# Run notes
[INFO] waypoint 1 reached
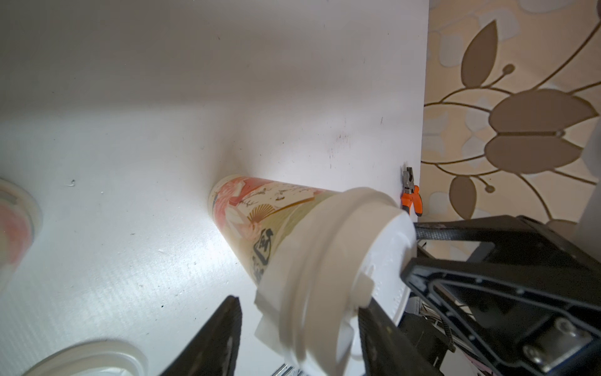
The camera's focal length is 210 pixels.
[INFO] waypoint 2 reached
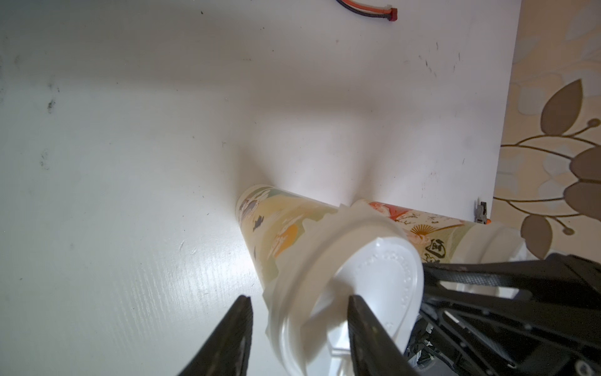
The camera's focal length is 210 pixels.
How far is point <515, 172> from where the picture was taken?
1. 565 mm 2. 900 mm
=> 1. 565 mm
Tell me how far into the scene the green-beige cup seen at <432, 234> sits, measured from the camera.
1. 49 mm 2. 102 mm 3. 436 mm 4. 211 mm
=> 4. 211 mm
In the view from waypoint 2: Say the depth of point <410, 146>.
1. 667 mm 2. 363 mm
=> 2. 363 mm
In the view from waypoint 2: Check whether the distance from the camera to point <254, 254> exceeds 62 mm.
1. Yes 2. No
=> 1. Yes
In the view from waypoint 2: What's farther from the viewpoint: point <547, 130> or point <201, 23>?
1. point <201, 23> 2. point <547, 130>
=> 2. point <547, 130>
